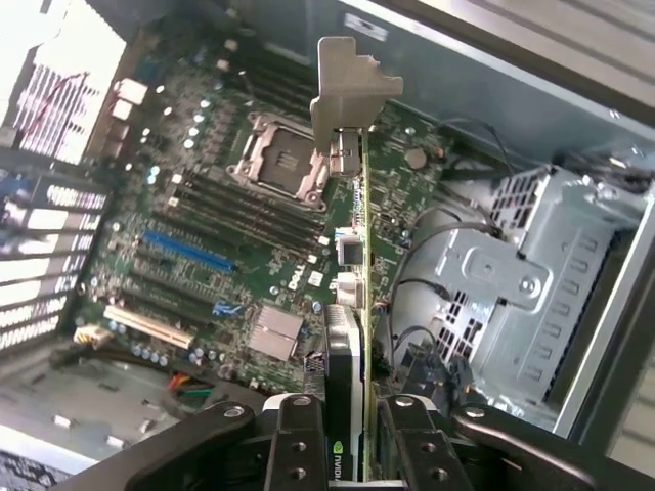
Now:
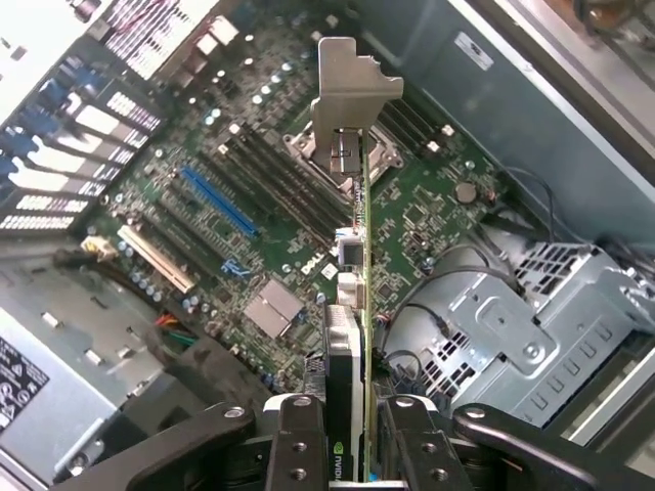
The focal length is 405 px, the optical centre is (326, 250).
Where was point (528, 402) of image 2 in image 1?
[542, 334]
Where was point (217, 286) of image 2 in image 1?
[216, 331]
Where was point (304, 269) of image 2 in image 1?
[291, 285]
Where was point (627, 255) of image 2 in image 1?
[583, 163]
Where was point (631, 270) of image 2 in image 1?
[586, 178]
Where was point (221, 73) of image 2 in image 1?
[146, 131]
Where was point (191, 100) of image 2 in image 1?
[128, 167]
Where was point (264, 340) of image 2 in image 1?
[278, 365]
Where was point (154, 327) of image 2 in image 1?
[168, 391]
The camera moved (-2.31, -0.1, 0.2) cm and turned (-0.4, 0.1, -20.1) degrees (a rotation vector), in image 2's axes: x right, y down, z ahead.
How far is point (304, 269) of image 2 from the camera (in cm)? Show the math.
In image 1: (291, 285)
Lens distortion: small
Without the rotation = (291, 285) rotated by (0.4, -0.1, 20.1) degrees = (281, 268)
Disparity in x = 281 − 304 = -23 px
Pixels from centre = 281 − 326 = -45 px
Depth = (focal length × move right − pixels from centre × move ahead) / disparity = (405 × (-2.31) − (-45) × 0.2) / (-23) = (-935.55 − (-9)) / (-23) = -926.55 / (-23) = 40.3 cm
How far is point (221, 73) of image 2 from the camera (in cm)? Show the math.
In image 1: (146, 131)
Lens distortion: small
Without the rotation = (146, 131) rotated by (0.4, -0.1, 20.1) degrees = (197, 73)
Disparity in x = 197 − 221 = -24 px
Pixels from centre = 197 − 326 = -129 px
Depth = (focal length × move right − pixels from centre × move ahead) / disparity = (405 × (-2.31) − (-129) × 0.2) / (-24) = (-935.55 − (-25.8)) / (-24) = -909.75 / (-24) = 37.9 cm
